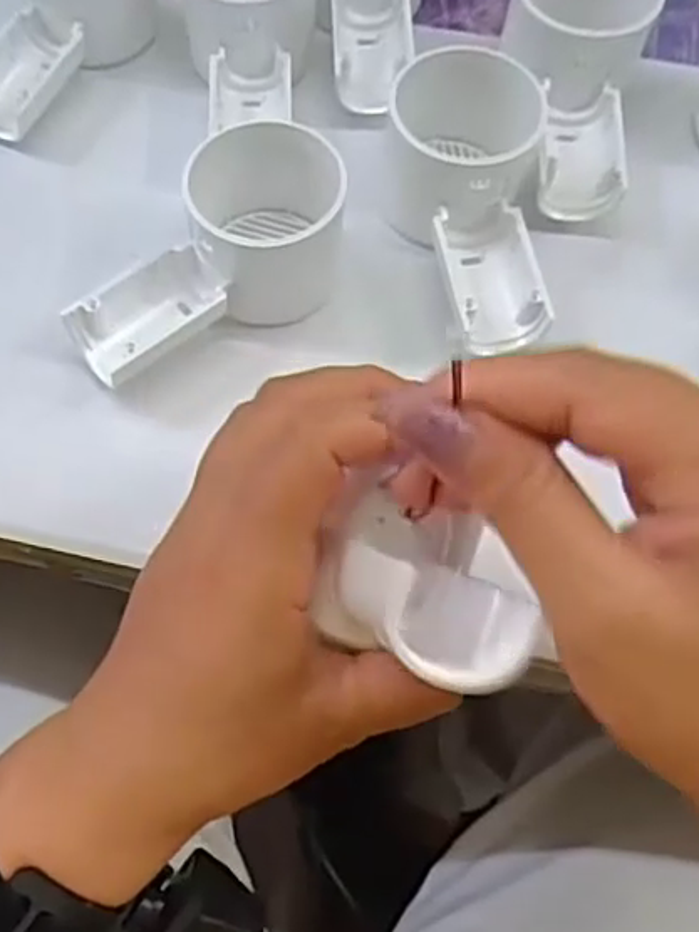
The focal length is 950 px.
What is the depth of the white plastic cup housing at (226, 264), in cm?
36.3
